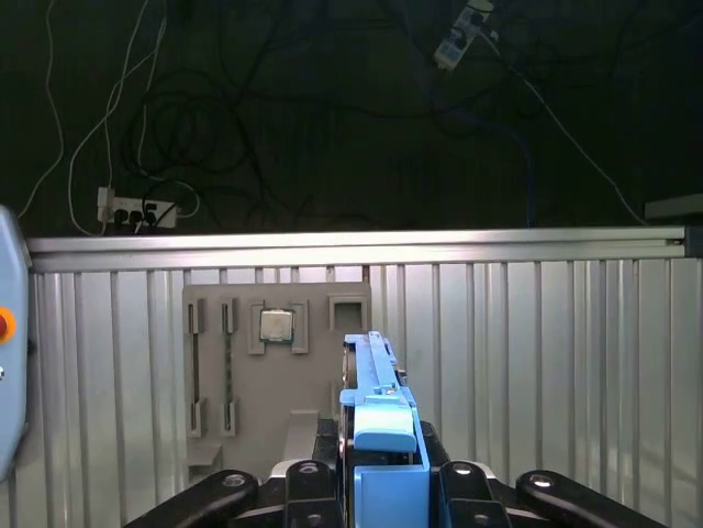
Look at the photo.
**Which object lies further away from the lens, the grey fixture tray near (x=276, y=385) or the disk near (x=379, y=422)?**
The grey fixture tray

**Which is nearer to the camera, would you say: the slatted table near (x=527, y=364) or the surface at (x=17, y=108)?**
The slatted table near (x=527, y=364)

**Of the surface at (x=149, y=394) and the surface at (x=57, y=215), which one is farther from the camera?**
The surface at (x=57, y=215)

**If I drew a straight line from the slatted table near (x=527, y=364) to the disk near (x=379, y=422), how long would it be, in millimeters?**
Roughly 433 millimeters

**What is the depth value of the surface at (x=143, y=28), in millimeters?**
Roughly 1269 millimeters

